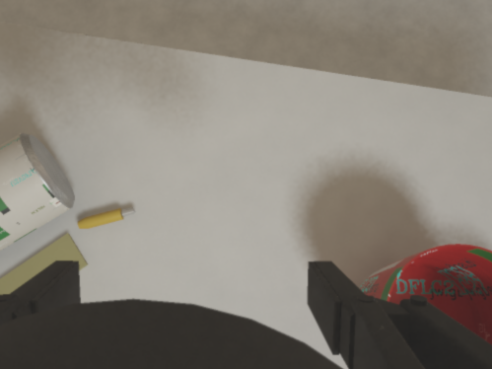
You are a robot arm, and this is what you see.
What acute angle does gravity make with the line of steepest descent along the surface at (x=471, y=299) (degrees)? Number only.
4
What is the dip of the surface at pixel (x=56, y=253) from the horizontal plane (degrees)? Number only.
0
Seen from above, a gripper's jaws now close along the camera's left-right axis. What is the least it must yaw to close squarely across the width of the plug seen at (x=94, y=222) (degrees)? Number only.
69
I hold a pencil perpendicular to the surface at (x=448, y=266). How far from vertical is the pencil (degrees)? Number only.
87
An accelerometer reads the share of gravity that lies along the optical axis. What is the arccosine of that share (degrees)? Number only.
16
